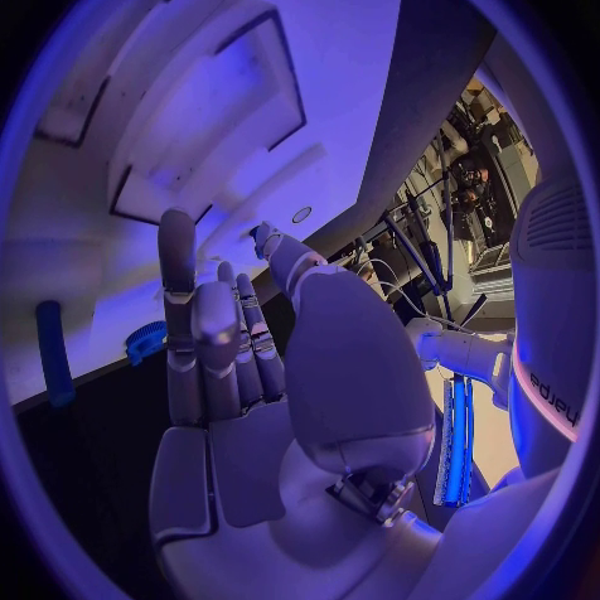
depth reading for the spot at pixel x=285, y=158: 8.6 centimeters
the spot at pixel x=154, y=248 depth estimate: 8.0 centimeters
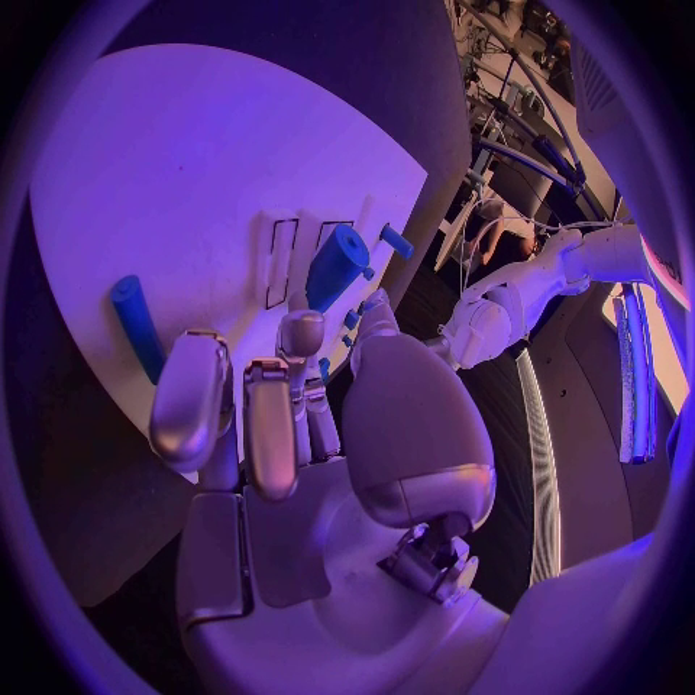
depth reading for the spot at pixel x=235, y=146: 6.1 centimeters
the small blue peg at pixel x=394, y=242 depth estimate: 21.5 centimeters
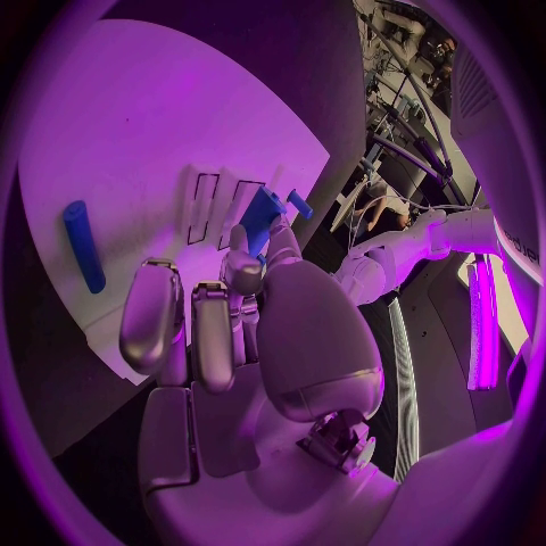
depth reading for the spot at pixel x=369, y=316: 183.1 centimeters
the spot at pixel x=278, y=170 depth estimate: 17.0 centimeters
